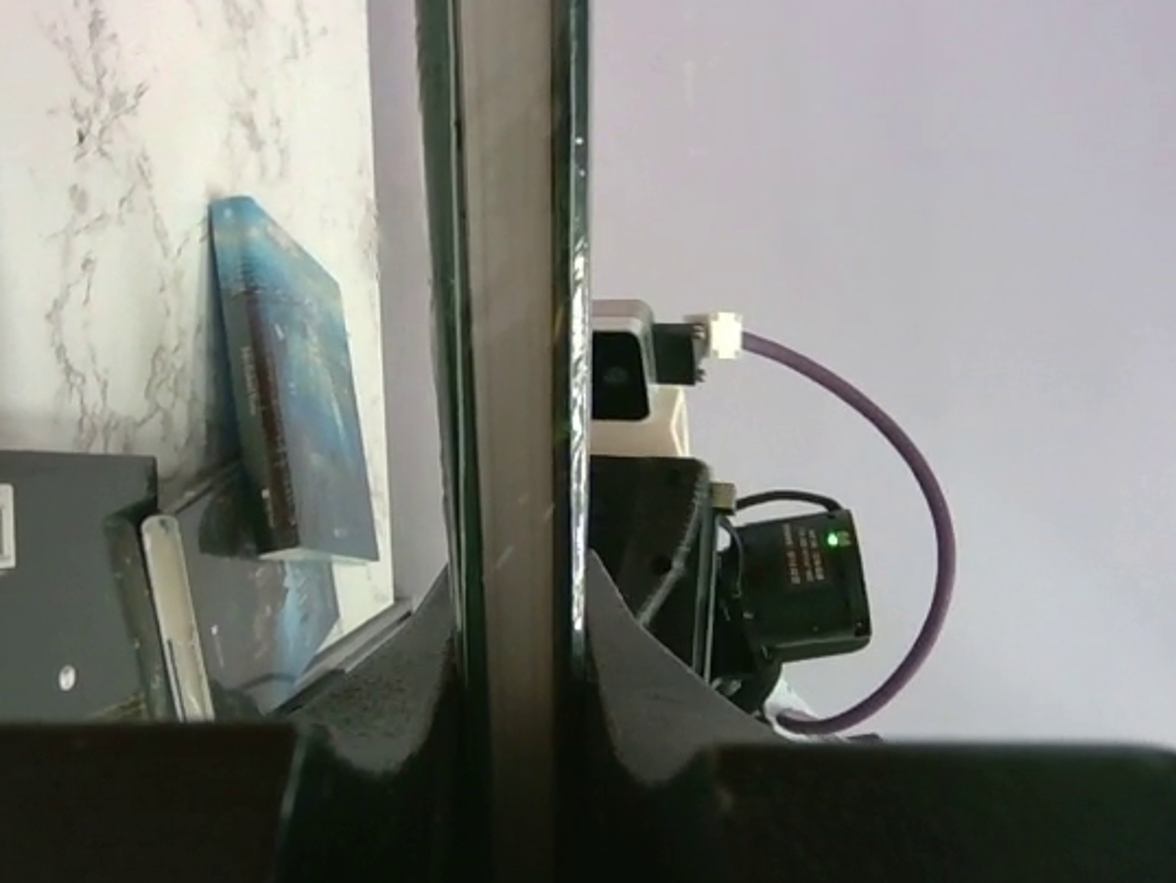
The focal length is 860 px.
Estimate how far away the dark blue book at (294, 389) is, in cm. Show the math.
Physical size ≈ 21.6 cm
Edge pixels: (269, 216), (319, 556)
Size in the image = √((319 − 269)² + (556 − 216)²) = 344 px
Distance = focal length × physical size / size in the image = 860 × 21.6 / 344 = 54.0 cm
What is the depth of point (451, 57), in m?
0.068
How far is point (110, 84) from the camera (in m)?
0.425
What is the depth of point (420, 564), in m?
0.876
